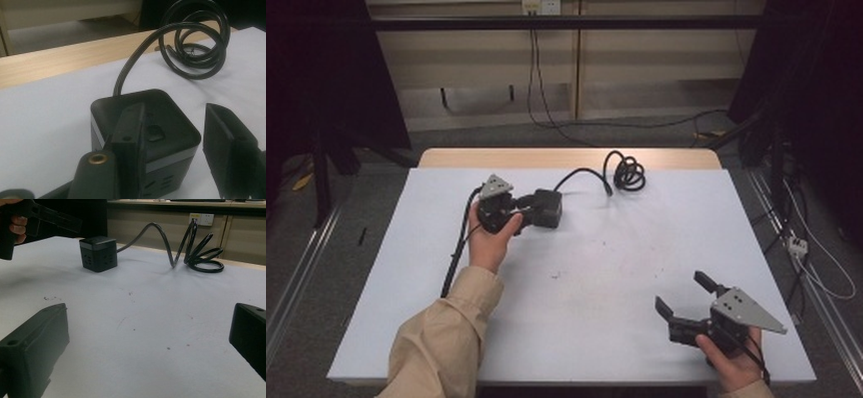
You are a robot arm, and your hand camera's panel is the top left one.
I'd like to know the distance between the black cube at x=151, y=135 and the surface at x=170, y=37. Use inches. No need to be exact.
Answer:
12 inches.
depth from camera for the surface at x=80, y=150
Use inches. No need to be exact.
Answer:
8 inches.
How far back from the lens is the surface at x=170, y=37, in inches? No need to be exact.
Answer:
16 inches.
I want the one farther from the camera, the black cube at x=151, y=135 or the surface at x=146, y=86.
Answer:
The surface at x=146, y=86.
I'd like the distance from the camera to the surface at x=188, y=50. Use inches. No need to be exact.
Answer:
14 inches.
